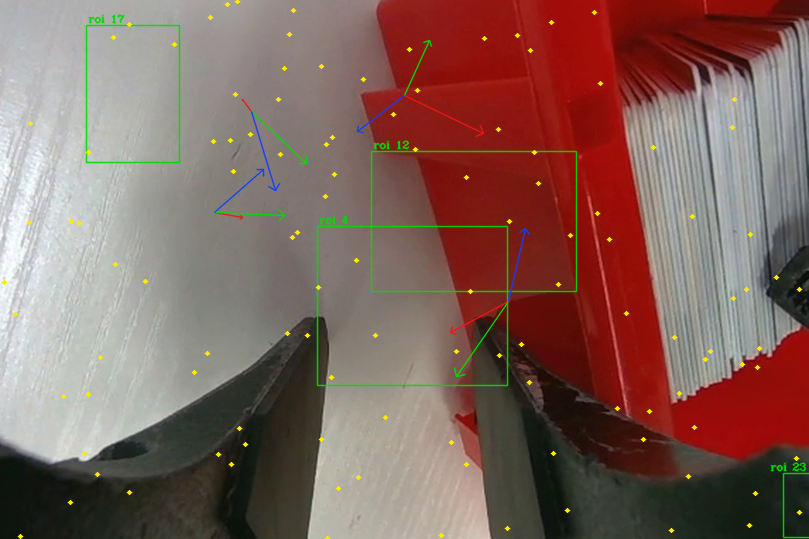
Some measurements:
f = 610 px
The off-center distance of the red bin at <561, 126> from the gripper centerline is 2.2 cm to the right.
